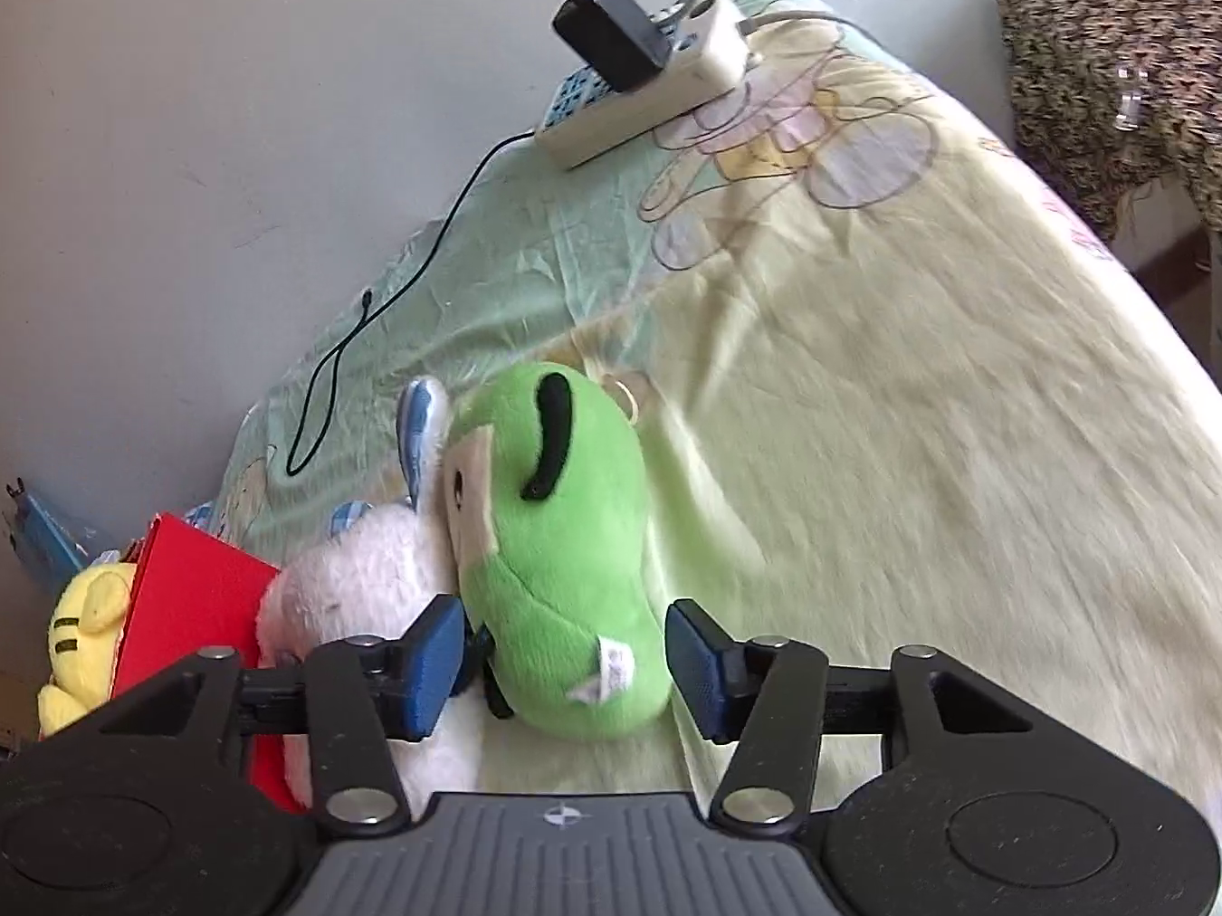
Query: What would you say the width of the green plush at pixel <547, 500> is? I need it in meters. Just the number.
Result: 0.059
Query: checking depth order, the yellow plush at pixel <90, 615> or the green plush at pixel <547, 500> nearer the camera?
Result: green plush
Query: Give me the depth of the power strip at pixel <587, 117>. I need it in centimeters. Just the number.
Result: 41.2
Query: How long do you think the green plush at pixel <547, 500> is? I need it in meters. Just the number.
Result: 0.122
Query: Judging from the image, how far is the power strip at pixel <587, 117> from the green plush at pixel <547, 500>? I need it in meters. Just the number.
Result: 0.314
